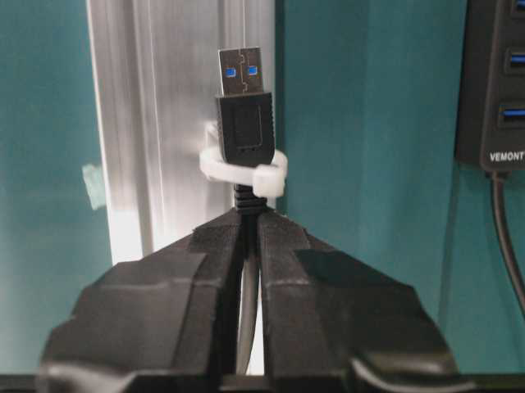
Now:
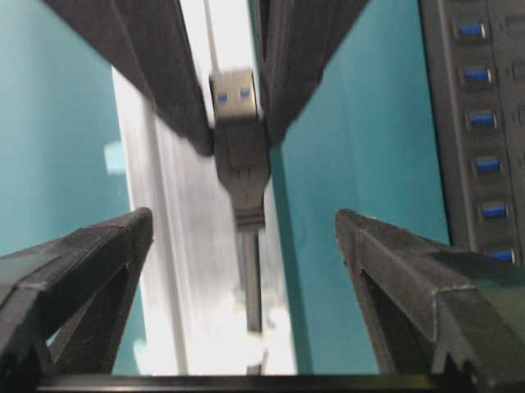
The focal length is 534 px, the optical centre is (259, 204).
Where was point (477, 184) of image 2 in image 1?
[511, 23]
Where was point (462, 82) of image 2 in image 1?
out of view
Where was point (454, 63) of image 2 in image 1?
out of view
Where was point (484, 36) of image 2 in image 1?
out of view
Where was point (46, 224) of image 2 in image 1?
out of view
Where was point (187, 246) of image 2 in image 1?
[152, 55]
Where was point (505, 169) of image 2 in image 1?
out of view
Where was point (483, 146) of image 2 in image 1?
out of view
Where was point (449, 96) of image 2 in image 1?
out of view
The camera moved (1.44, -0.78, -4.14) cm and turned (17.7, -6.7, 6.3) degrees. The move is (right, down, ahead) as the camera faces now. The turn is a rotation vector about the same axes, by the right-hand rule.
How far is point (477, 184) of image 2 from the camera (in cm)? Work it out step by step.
Same point in image 1: (511, 23)
Lens distortion: small
Without the rotation = (511, 23) rotated by (-17.7, 6.7, -6.3) degrees = (560, 159)
Parallax in x = 560 - 477 = 83 px
Pixels from centre = 560 - 259 = 301 px
Depth = (focal length * move right - pixels from centre * move ahead) / parallax = (534 * 1.44 - 301 * (-4.14)) / 83 = (768.96 - (-1246.14)) / 83 = 2015.1 / 83 = 24.3 cm
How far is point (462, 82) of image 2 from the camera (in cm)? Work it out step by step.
Same point in image 1: out of view, so can't triangulate
Depth ~ 24.2 cm
